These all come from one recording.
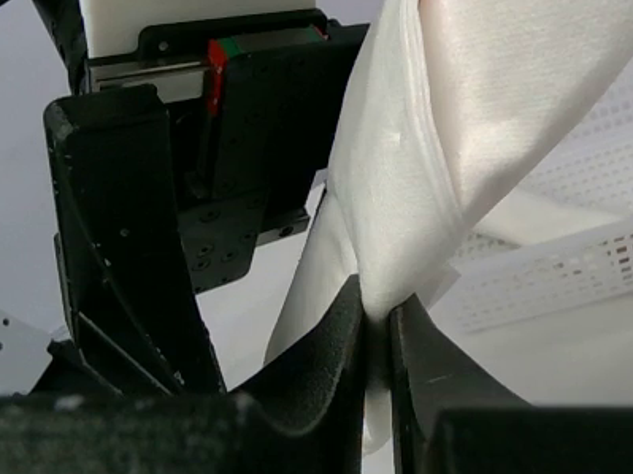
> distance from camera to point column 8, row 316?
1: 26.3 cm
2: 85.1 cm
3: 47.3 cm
3
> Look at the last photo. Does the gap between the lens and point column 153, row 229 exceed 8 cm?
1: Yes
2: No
1
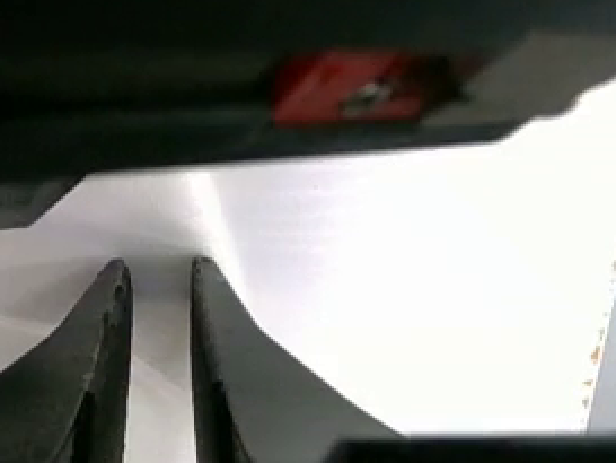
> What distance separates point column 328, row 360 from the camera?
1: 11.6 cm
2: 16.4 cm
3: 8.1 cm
2
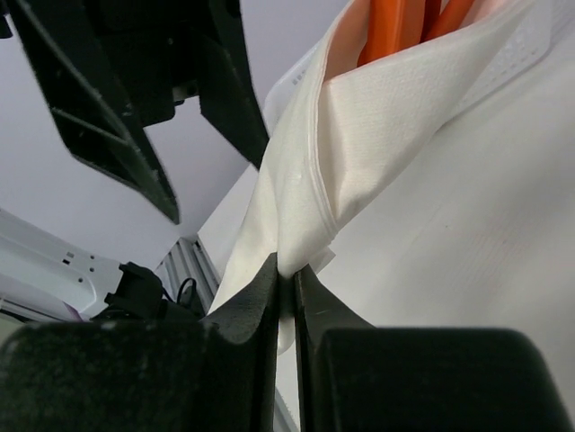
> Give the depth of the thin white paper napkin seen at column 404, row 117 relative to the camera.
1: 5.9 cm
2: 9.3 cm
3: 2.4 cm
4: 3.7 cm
2
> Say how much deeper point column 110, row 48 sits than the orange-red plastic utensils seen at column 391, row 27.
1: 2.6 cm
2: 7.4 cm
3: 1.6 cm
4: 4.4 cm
2
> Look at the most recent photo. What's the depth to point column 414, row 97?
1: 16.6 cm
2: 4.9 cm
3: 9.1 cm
3
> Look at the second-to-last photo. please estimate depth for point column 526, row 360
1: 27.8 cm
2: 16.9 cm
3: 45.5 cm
2
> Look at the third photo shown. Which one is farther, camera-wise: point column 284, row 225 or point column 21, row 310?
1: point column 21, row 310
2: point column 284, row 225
1
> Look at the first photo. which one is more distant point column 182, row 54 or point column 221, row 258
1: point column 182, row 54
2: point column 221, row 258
2
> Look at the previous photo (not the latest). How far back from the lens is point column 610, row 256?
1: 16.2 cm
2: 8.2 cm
1
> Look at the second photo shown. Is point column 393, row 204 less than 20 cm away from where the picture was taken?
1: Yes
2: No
1
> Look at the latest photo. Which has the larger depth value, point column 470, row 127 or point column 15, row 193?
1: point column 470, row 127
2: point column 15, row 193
2
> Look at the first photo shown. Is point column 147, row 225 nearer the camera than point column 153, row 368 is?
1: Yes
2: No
1
